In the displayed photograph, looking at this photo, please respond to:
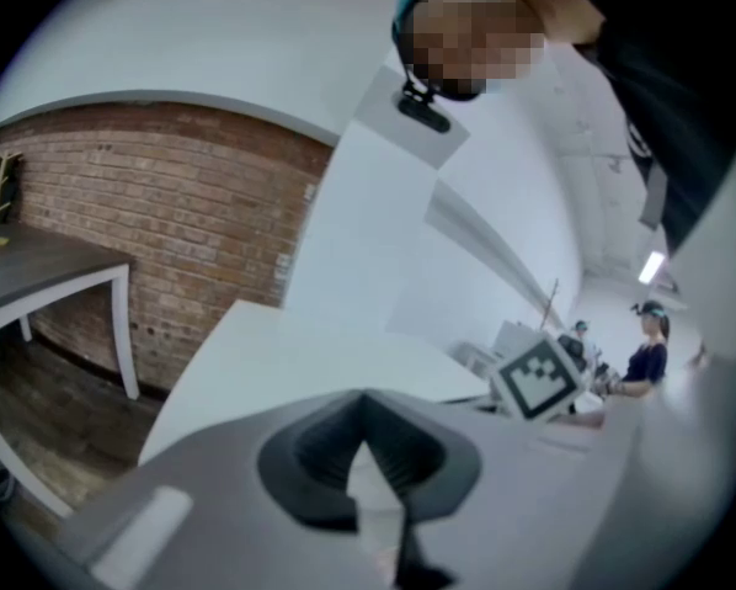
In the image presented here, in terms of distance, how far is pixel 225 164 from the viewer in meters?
0.511

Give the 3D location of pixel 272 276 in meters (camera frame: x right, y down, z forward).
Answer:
(-0.388, -0.077, 0.703)

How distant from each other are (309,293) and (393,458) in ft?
1.878

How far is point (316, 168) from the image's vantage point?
655mm

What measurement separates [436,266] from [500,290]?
2.732ft

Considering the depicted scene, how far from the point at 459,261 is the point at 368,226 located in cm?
75.0

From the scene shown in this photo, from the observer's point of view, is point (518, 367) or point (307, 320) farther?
point (307, 320)

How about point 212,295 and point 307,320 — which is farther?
point 212,295

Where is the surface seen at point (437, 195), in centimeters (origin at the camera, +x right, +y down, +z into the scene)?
(35.8, -50.9, 86.0)

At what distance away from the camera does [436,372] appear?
0.531 m

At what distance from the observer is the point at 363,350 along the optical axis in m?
0.521

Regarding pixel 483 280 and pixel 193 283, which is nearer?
pixel 193 283

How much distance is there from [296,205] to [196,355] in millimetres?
636

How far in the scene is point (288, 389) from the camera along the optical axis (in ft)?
0.870

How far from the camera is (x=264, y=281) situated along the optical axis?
694 millimetres

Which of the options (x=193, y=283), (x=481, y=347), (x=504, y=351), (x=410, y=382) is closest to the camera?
(x=410, y=382)

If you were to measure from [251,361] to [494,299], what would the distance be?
1.680 m

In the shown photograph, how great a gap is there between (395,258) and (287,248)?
1.414ft

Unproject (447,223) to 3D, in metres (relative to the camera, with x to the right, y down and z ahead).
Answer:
(0.454, -0.407, 0.985)

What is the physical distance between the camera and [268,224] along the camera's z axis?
646 mm

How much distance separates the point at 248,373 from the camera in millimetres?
256

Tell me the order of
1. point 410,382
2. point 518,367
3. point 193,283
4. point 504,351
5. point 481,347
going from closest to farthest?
point 518,367, point 410,382, point 193,283, point 504,351, point 481,347

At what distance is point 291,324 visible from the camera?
49.7 centimetres
